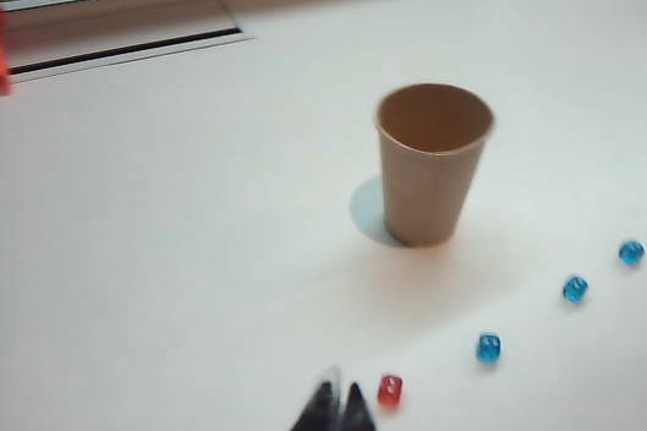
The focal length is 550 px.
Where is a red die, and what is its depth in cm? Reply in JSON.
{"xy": [391, 389], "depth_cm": 28.7}
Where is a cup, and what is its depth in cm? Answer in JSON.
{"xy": [433, 162], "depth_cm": 31.0}
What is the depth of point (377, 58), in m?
0.56
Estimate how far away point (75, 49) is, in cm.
54.0
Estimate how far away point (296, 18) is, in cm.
61.8
